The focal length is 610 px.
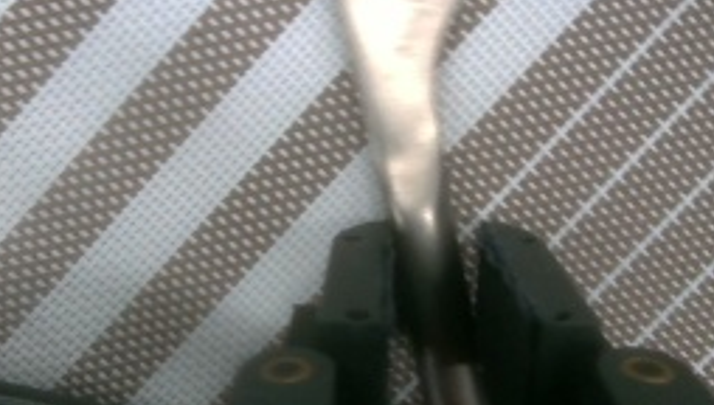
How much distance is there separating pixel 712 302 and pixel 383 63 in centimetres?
7.8

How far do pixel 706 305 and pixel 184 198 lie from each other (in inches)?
3.81

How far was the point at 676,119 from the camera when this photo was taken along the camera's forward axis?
10.6cm

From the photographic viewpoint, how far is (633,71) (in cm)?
10.5

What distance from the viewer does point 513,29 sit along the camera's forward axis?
0.338 ft

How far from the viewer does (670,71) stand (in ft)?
0.344

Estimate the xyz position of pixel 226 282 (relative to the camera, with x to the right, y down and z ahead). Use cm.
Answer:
(-2.3, 1.4, 10.7)

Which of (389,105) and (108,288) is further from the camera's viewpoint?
(108,288)

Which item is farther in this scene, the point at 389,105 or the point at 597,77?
the point at 597,77

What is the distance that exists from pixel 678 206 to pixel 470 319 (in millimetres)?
48

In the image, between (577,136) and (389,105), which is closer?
(389,105)

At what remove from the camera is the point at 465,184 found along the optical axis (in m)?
0.106

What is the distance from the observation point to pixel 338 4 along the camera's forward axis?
8.8 centimetres

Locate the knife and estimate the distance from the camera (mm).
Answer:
(411, 130), 85 mm

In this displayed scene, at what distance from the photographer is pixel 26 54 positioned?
0.101m

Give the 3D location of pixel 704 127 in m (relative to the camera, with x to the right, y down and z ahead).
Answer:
(0.062, -0.013, 0.106)

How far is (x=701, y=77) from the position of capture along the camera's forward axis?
4.14 inches
